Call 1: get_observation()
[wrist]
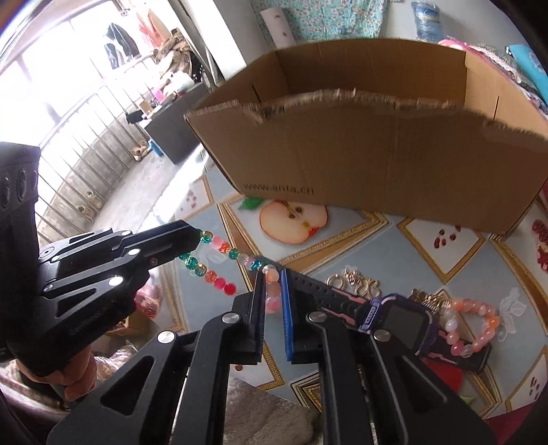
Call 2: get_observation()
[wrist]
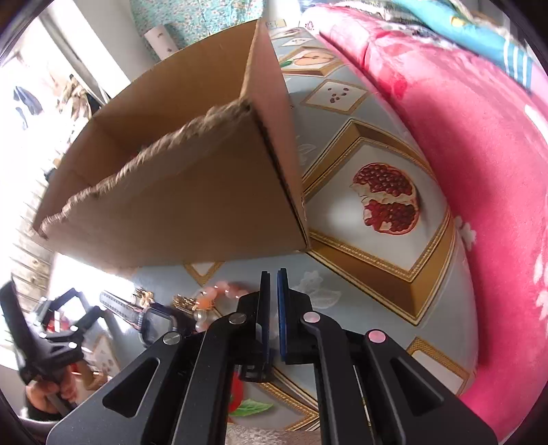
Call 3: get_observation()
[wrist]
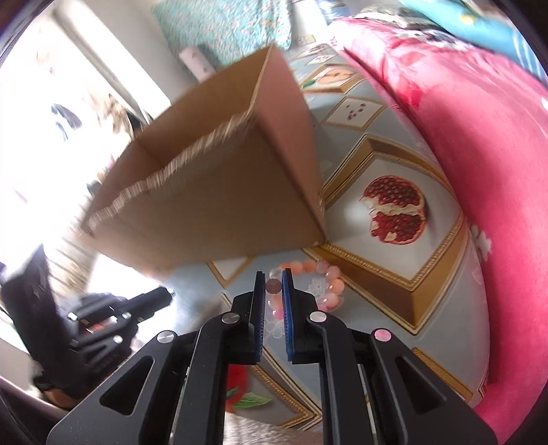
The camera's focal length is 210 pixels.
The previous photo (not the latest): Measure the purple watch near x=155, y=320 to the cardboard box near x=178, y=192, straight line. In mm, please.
121 mm
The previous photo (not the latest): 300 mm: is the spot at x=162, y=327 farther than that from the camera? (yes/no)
No
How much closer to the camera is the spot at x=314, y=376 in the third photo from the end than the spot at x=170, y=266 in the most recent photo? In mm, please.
98 mm
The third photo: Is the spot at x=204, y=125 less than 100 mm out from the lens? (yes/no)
No
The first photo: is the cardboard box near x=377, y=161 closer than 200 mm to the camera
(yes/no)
Yes
